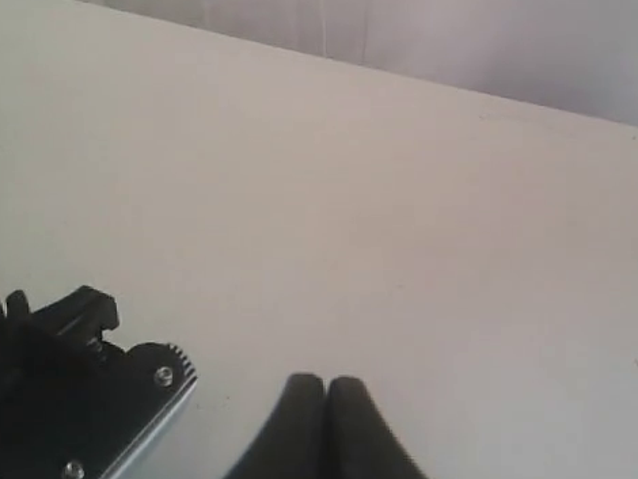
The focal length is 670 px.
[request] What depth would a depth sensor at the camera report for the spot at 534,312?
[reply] 42.3 cm
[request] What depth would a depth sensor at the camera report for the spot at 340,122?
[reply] 58.7 cm
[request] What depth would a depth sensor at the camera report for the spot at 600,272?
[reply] 44.6 cm
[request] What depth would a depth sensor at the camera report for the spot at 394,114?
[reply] 59.3 cm
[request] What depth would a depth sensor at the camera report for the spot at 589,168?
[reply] 52.4 cm
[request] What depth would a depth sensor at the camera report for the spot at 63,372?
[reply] 23.6 cm
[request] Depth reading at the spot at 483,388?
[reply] 38.5 cm
